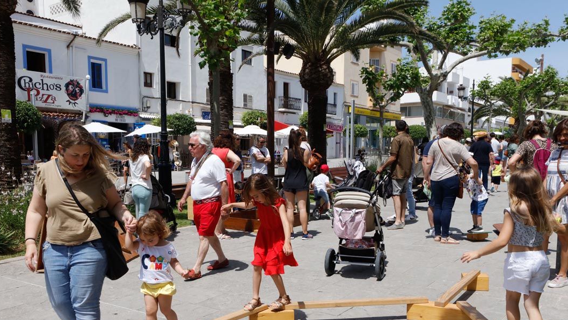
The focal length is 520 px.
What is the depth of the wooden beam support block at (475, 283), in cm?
560.9
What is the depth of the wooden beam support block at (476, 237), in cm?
833.6
